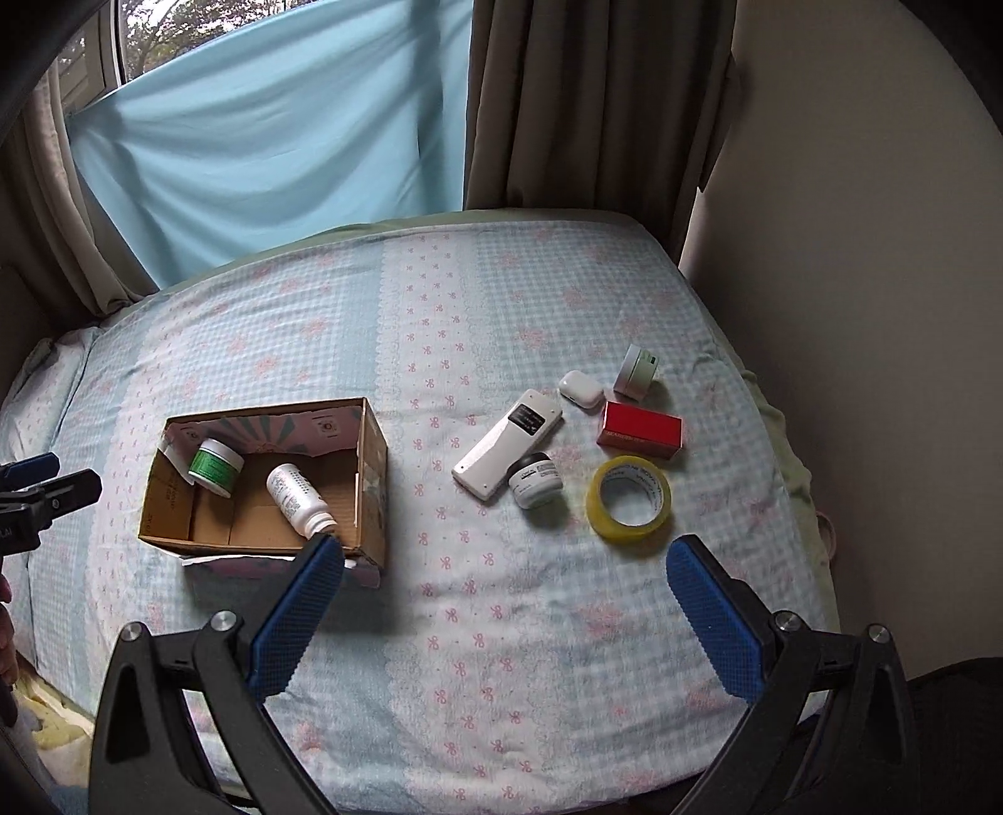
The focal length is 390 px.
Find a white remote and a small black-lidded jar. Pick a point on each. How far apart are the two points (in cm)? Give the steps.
White remote: at (508, 443), depth ≈ 45.8 cm
Small black-lidded jar: at (533, 481), depth ≈ 40.1 cm
Gap across the image ≈ 4.5 cm
Depth gap = 45.8 - 40.1 = 5.7 cm
Straight-line distance = √(gap across the image² + depth gap²) = √(4.5² + 5.7²) = 7.3 cm
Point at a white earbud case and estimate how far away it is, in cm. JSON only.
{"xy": [580, 389], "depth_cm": 49.7}
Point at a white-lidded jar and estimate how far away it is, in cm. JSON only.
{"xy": [215, 468], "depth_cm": 38.1}
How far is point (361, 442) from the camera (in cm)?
35.7
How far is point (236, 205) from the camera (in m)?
0.742
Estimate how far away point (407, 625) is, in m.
0.357
